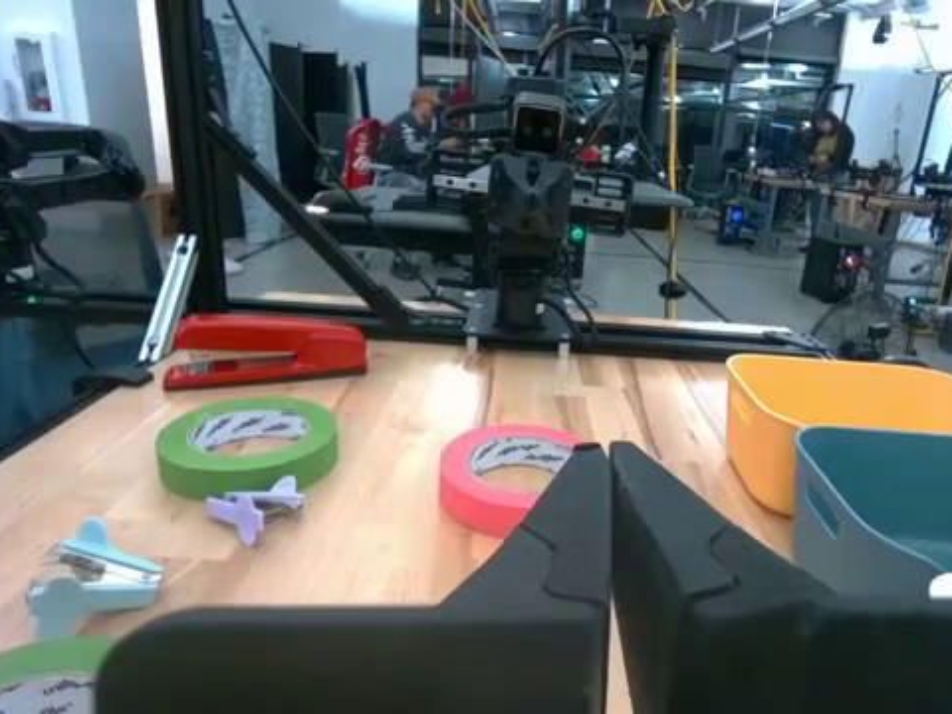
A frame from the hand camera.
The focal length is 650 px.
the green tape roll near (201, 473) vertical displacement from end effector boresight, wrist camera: 6 inches down
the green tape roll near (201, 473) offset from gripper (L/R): 9 inches left
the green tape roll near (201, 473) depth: 16 inches
